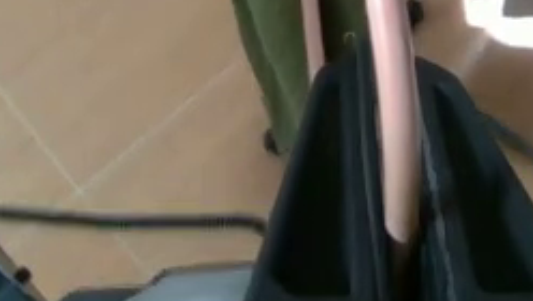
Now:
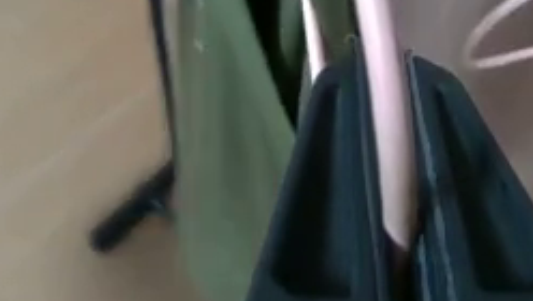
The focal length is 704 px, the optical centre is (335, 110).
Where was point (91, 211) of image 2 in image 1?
[265, 116]
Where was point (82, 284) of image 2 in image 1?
[256, 181]
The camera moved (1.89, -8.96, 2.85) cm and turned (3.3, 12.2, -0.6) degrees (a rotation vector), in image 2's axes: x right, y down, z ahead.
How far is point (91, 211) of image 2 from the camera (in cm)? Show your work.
Same point in image 1: (265, 116)
Lens distortion: small
With the camera's turn undone = (265, 116) rotated by (-3.3, -12.2, 0.6) degrees = (107, 156)
Parallax in y = 156 − 211 = -55 px
Pixels from centre = 156 − 110 = 46 px
Depth = (focal length × move down − pixels from centre × move ahead) ÷ parallax = (704 × (-8.96) − 46 × 2.85) ÷ (-55) = (-6307.84 − 131.1) ÷ (-55) = -6438.94 ÷ (-55) = 117.1 cm
